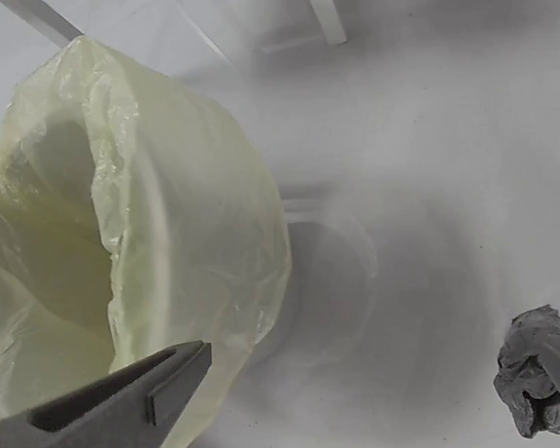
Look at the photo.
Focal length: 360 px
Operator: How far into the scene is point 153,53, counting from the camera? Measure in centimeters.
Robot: Point 153,53 appears at a camera distance of 56.7 centimeters.
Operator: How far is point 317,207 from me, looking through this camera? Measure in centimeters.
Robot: From where the picture was taken, point 317,207 is about 39.9 centimeters away.
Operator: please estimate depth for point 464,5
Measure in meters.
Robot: Point 464,5 has a depth from the camera of 0.359 meters.
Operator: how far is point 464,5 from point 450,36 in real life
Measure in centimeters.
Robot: The distance from point 450,36 to point 464,5 is 5.8 centimeters.
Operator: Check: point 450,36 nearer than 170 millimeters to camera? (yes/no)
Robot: no
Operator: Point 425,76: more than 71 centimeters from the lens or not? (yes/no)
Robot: no
